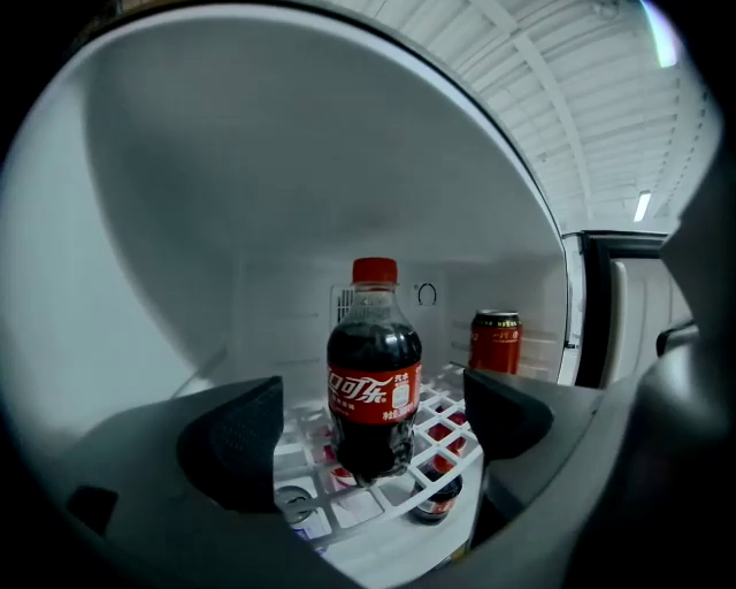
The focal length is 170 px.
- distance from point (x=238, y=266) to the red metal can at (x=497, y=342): 292 millimeters
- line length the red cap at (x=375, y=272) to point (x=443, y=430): 170 millimeters
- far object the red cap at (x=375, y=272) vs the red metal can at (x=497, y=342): the red metal can
